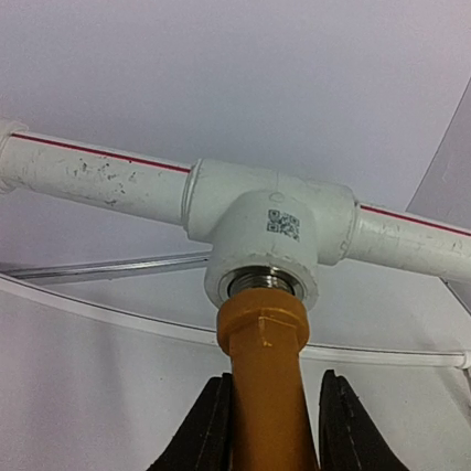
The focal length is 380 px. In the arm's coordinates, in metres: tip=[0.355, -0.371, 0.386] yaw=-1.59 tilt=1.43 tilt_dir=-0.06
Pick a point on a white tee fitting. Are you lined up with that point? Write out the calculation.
White tee fitting: at (265, 217)
Where the gripper would land if lowered straight down: (283, 389)
Error right in the image ≈ -0.012 m
Error up in the image ≈ 0.051 m
Image right, in the arm's axes = (cos(yaw), sin(yaw)) = (cos(-1.59), sin(-1.59)) = (-0.019, -1.000)
Image up, in the arm's axes = (-sin(yaw), cos(yaw)) = (1.000, -0.019)
Move = error right × image right + error up × image up = -0.012 × (-0.019, -1.000) + 0.051 × (1.000, -0.019) = (0.051, 0.011) m
Goal = tip + move = (0.355, -0.371) + (0.051, 0.011) = (0.406, -0.360) m
Distance to move = √(0.051² + 0.011²) = 0.052 m
Lined up (within 0.02 m)? 0.052 ≥ 0.02, so no
